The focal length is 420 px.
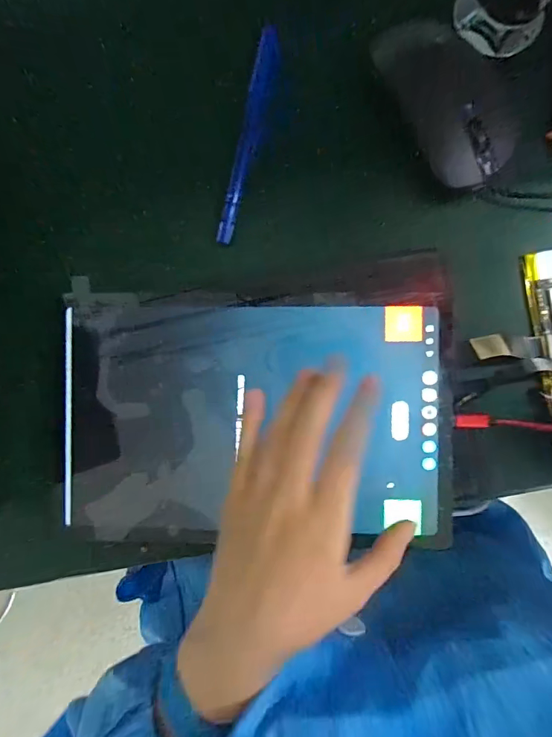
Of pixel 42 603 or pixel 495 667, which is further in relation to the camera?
pixel 42 603

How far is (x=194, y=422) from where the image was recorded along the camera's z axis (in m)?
0.255

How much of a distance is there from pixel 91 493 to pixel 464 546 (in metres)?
0.271

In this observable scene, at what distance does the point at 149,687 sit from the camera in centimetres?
23.2

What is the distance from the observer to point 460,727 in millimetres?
191

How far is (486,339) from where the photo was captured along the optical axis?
24.9 centimetres

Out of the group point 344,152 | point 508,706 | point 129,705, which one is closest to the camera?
point 508,706

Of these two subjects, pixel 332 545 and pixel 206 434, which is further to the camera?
pixel 206 434

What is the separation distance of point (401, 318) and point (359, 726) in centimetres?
20.3

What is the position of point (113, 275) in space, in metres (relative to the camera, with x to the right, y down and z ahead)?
(-0.189, -0.109, 0.491)

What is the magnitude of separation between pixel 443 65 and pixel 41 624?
4.291 feet

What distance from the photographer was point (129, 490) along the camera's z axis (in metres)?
0.255

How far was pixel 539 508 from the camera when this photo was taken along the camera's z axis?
1.055m

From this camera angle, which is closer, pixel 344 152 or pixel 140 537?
pixel 140 537

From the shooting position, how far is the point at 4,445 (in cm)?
32.5

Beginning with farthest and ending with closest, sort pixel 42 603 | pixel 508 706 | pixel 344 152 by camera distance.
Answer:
pixel 42 603, pixel 344 152, pixel 508 706

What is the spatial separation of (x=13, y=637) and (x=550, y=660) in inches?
48.20

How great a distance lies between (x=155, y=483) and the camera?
0.256m

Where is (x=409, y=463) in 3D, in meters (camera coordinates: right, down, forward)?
(0.079, 0.056, 0.248)

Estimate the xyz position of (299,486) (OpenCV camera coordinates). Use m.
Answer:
(0.011, 0.057, 0.203)

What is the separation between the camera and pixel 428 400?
0.812ft

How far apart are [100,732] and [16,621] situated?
3.410 feet

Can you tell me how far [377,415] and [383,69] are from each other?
22.2 centimetres
